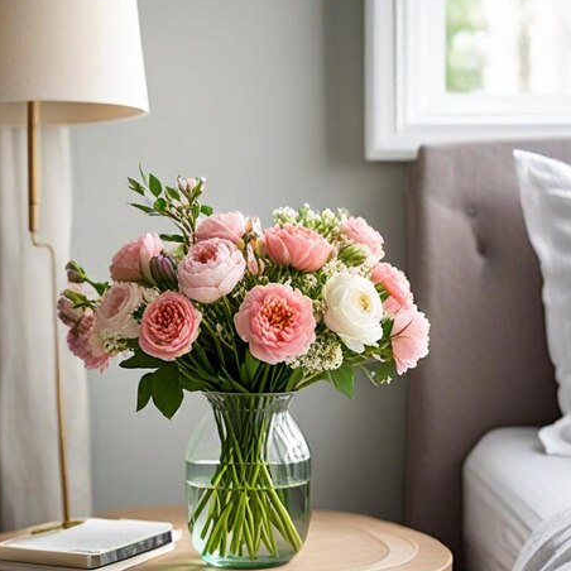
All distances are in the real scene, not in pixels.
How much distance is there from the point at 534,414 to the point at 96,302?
0.88m

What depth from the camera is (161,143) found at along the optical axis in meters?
2.11

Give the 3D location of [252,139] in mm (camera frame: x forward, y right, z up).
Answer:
(2124, -60, 263)

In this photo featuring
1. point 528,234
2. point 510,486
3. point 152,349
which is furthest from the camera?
point 528,234

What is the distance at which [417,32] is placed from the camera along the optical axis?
2.13m

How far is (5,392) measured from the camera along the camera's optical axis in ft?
6.53

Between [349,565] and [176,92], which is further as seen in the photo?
[176,92]

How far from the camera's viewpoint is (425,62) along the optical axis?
2.16 metres

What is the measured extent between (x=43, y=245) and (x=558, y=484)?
870 mm

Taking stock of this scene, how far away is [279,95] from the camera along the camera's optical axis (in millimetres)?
2126

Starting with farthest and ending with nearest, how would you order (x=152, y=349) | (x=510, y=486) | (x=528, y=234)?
1. (x=528, y=234)
2. (x=510, y=486)
3. (x=152, y=349)

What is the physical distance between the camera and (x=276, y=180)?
83.7 inches

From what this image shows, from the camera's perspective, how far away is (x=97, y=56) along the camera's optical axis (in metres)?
1.70

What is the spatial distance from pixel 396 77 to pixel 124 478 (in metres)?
0.87

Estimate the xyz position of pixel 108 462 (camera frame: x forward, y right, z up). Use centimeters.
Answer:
(213, -32, -32)

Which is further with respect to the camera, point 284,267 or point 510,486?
point 510,486

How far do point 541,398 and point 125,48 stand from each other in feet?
2.97

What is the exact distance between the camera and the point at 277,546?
1.47 metres

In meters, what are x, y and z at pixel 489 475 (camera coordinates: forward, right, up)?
(1.79, 0.31, -0.29)

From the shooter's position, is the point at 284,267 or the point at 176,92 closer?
the point at 284,267

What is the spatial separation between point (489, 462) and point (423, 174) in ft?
1.68

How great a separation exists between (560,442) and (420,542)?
0.30m

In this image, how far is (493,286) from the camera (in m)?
2.01
